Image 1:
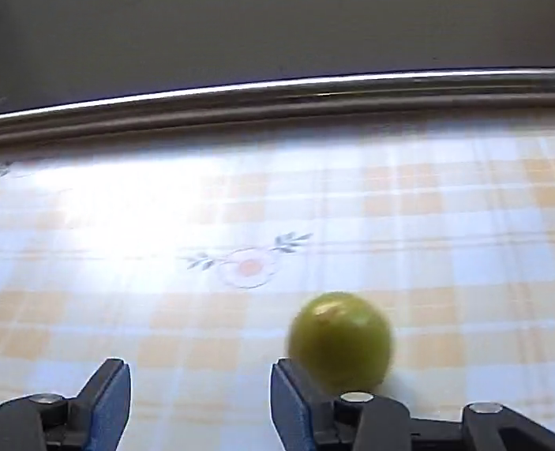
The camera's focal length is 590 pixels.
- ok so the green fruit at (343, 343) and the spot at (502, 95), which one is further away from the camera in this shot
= spot at (502, 95)
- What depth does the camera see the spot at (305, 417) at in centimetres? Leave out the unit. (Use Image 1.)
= 10.2
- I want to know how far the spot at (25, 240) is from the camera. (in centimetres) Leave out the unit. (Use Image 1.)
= 36.5
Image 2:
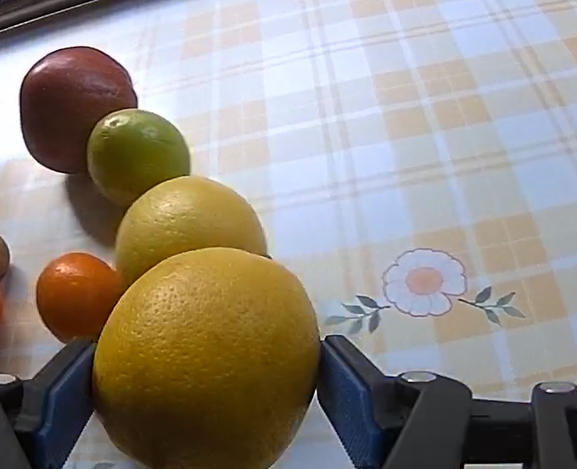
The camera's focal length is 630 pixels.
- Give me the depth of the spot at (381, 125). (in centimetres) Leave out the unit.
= 29.2
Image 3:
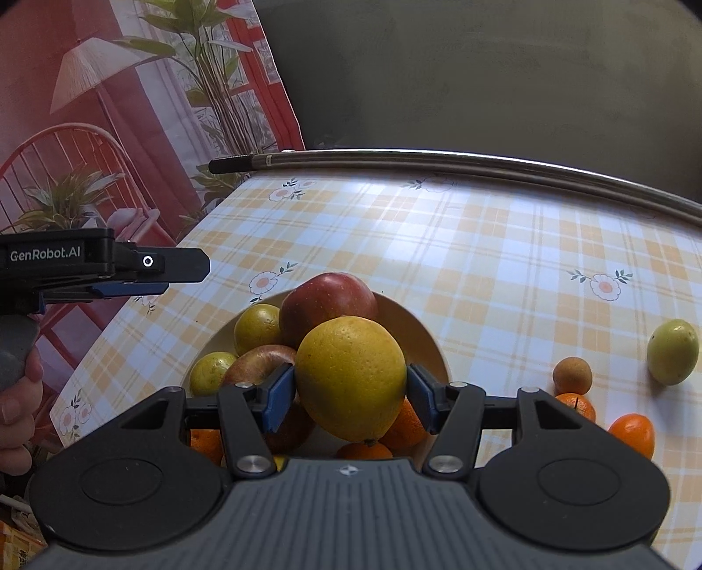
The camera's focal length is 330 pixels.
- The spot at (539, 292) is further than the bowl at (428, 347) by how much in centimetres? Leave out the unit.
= 3.3
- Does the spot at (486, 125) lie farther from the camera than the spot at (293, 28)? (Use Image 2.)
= no
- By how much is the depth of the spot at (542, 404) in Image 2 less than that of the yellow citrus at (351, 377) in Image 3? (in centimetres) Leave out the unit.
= 3.0
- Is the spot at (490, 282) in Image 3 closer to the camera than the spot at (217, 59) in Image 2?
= yes
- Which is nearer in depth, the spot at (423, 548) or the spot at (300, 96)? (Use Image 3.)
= spot at (423, 548)
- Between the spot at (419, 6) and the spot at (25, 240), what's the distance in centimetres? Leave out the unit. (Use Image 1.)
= 121.5
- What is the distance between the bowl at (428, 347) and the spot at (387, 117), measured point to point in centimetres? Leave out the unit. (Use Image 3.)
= 141.5
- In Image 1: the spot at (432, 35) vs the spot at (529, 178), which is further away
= spot at (432, 35)
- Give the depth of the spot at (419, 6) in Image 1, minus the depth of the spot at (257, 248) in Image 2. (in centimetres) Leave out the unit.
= 110.6
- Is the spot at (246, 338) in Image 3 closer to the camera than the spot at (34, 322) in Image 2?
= yes
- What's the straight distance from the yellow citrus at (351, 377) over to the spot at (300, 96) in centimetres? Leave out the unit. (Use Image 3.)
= 167.9
